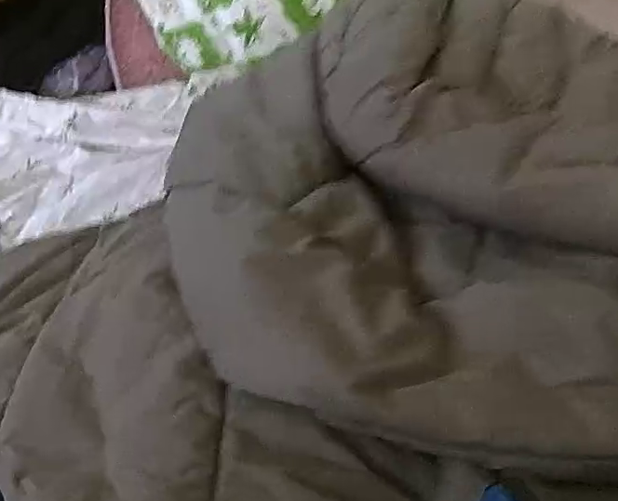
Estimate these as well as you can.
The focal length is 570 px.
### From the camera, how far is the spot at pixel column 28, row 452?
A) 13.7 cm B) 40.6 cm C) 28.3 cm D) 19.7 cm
A

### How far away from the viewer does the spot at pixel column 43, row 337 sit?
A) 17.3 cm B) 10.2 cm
A

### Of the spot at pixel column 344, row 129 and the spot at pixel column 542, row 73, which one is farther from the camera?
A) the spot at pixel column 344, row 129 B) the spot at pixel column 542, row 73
B

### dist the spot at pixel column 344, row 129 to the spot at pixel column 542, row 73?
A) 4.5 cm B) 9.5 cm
B

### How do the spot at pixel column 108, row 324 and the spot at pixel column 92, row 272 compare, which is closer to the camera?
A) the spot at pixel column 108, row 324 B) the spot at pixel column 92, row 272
A

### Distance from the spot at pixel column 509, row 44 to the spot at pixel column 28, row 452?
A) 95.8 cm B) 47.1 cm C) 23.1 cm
C

